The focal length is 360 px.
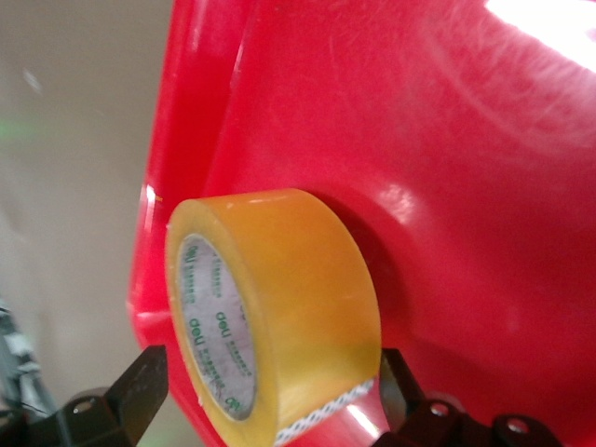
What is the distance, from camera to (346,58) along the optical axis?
0.147m

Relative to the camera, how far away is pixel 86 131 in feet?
1.094

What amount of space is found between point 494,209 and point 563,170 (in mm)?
23

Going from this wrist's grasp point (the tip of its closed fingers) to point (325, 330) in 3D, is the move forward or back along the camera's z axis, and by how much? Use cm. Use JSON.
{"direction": "back", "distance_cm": 4.1}

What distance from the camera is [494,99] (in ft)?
0.383

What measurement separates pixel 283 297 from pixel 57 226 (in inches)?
17.69

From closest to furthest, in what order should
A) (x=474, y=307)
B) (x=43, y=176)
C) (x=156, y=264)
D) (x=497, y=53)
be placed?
(x=497, y=53)
(x=474, y=307)
(x=156, y=264)
(x=43, y=176)

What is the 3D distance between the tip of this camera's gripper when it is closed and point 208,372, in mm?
35

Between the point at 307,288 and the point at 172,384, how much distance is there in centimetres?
19.8

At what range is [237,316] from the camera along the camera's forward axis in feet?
0.603

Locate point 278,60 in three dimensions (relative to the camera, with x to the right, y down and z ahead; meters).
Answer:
(-0.010, -0.078, 0.170)

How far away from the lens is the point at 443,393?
0.154m

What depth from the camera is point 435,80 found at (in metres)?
0.127

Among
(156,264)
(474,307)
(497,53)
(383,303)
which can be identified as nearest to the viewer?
(497,53)

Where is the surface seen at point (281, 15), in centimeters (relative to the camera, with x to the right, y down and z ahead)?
(-0.8, -9.6, 16.4)

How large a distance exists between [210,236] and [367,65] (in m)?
0.090

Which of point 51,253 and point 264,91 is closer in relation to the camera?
point 264,91

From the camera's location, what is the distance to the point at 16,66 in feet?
1.370

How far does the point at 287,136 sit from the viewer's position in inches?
7.00

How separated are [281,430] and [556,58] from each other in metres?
0.144

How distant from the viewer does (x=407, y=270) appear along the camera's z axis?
15.1cm

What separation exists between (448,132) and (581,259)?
58mm

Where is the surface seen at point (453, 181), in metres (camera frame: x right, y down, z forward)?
(0.056, -0.016, 0.131)

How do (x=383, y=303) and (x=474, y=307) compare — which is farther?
(x=383, y=303)

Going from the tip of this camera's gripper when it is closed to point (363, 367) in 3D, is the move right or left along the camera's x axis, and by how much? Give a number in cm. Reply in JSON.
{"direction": "right", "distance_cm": 3.4}

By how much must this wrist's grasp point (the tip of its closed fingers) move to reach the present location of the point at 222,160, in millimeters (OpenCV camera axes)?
(-36, -98, 52)

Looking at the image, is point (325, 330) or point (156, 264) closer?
point (325, 330)
